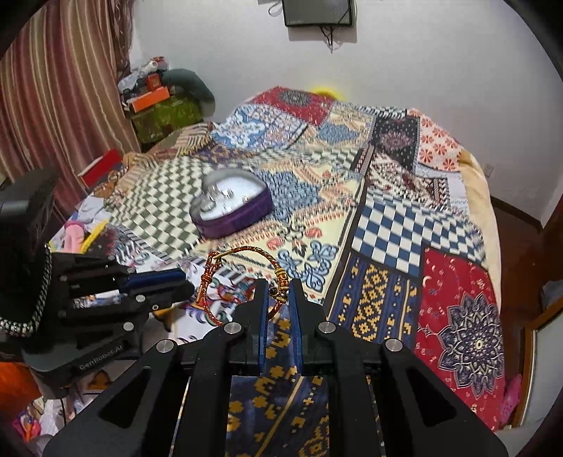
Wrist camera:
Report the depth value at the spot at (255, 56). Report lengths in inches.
43.5 inches
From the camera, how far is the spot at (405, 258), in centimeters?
20.2 centimeters
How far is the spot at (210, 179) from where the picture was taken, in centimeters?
29.0 centimeters
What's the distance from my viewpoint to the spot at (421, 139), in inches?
18.0 inches
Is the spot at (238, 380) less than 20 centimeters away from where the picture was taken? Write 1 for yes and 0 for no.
1
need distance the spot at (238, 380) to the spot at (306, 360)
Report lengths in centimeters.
8.4 centimeters
